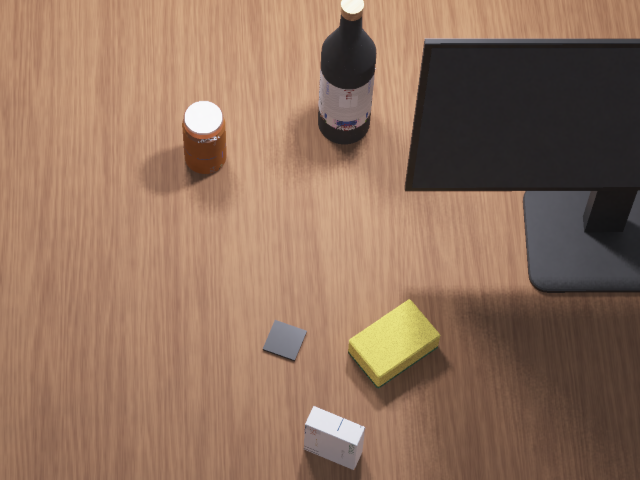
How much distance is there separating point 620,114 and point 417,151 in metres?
0.264

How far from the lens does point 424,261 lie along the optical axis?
8.823ft

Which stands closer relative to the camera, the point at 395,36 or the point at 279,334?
the point at 279,334

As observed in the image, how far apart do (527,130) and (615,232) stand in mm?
340

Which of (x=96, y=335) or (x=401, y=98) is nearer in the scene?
(x=96, y=335)

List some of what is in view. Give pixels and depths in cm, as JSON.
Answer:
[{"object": "sponge", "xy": [393, 343], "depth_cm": 258.6}, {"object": "bottle", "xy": [347, 78], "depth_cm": 261.5}]

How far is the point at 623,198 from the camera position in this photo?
2619 millimetres

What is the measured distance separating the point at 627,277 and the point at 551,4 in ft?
1.542

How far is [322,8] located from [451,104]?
22.12 inches

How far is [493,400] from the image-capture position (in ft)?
8.513

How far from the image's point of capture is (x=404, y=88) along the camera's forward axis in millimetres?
2820

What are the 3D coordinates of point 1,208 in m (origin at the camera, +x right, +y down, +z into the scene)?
(-0.450, -0.044, 2.710)

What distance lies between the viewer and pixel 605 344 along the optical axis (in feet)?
8.654

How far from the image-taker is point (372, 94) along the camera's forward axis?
270.5 cm

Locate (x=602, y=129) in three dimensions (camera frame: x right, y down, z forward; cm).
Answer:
(35.8, -14.0, 243.4)

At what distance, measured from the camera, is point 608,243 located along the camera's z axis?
2.699 meters

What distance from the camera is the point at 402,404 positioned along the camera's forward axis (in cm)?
258.9
